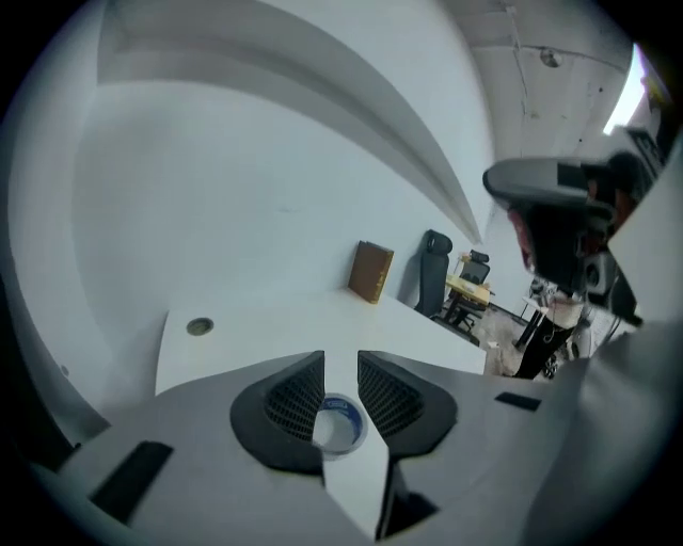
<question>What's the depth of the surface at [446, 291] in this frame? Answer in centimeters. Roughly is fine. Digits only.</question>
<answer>212</answer>
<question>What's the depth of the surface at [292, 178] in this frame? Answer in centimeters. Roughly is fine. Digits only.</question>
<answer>41</answer>
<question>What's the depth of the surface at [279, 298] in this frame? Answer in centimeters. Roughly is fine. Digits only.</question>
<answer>52</answer>
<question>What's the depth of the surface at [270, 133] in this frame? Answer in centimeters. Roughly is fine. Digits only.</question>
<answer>31</answer>
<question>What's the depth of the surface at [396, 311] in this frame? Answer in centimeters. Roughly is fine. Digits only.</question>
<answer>60</answer>
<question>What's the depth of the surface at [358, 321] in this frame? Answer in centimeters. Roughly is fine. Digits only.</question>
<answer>50</answer>
